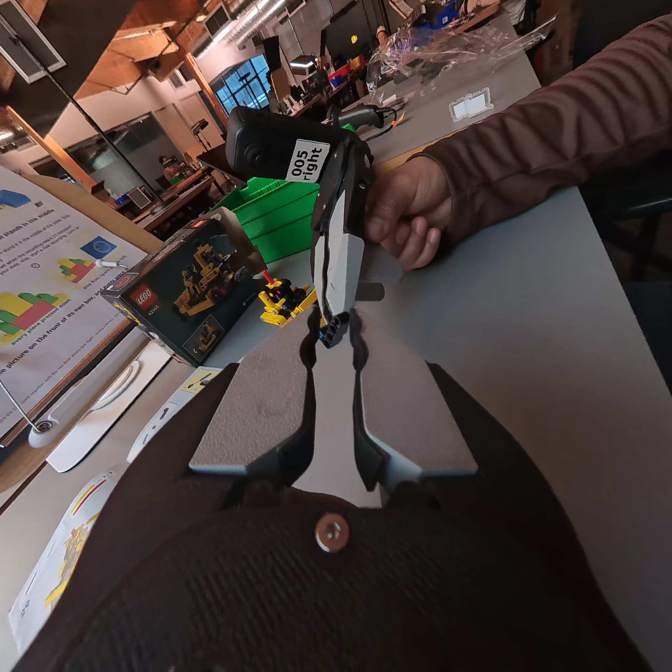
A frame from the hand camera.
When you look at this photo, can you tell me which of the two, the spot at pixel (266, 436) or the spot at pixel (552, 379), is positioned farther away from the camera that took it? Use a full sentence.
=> Seen from the camera, of the spot at pixel (266, 436) and the spot at pixel (552, 379) the further one is the spot at pixel (552, 379).
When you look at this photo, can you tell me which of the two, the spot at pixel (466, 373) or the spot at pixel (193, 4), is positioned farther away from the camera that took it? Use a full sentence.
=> Seen from the camera, of the spot at pixel (466, 373) and the spot at pixel (193, 4) the further one is the spot at pixel (193, 4).
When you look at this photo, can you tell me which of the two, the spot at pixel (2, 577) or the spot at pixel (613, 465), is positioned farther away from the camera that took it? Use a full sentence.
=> Seen from the camera, of the spot at pixel (2, 577) and the spot at pixel (613, 465) the further one is the spot at pixel (2, 577).
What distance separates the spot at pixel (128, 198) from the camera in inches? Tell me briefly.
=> The depth of the spot at pixel (128, 198) is 165.8 in.
